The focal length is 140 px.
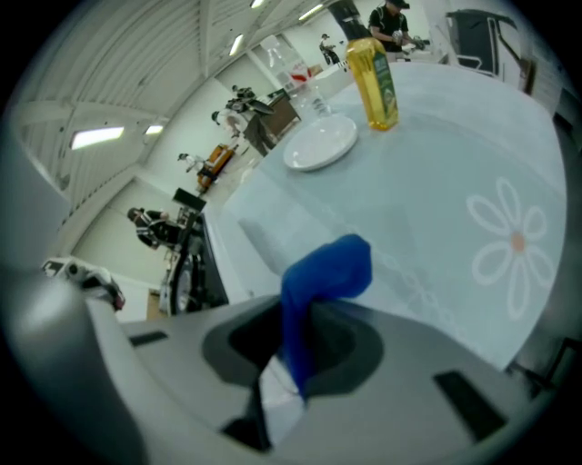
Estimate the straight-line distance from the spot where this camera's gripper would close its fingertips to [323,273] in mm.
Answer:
39

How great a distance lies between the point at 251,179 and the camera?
366 millimetres

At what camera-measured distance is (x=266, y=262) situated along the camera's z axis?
0.710ft

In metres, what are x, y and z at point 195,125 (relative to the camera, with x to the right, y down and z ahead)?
(-3.610, -3.653, 3.527)

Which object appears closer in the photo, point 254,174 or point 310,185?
point 310,185

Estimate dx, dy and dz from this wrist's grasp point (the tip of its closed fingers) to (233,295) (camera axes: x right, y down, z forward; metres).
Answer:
(-0.050, 0.009, 0.004)

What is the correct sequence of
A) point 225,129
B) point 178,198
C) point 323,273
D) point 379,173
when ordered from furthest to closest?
point 225,129 → point 178,198 → point 379,173 → point 323,273

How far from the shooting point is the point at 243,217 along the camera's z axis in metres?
0.31

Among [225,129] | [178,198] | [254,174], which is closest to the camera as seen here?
[254,174]

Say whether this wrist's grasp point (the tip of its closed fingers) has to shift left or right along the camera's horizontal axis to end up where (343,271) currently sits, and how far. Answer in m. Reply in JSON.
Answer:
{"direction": "right", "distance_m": 0.040}

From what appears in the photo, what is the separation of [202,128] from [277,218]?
6027 millimetres

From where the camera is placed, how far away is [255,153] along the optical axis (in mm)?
3325

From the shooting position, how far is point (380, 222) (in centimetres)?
14.5

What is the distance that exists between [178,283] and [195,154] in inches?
238.20

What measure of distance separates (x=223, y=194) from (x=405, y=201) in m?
3.98

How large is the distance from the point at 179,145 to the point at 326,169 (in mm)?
6223

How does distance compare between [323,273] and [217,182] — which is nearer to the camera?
[323,273]

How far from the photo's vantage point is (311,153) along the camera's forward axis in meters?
0.23

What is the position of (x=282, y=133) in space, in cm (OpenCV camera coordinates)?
(-32.0, -223.3, 283.1)

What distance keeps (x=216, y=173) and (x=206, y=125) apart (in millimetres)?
1869

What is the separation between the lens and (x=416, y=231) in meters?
0.12

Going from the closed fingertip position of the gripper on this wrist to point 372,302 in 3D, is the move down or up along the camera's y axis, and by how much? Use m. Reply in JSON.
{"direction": "down", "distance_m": 0.025}

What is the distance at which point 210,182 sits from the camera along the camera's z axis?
4402 mm

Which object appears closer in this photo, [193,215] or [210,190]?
[193,215]

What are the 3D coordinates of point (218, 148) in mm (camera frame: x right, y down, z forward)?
(-2888, -2965, 4283)

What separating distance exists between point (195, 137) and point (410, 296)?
6.27 metres

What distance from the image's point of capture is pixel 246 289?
0.371 ft
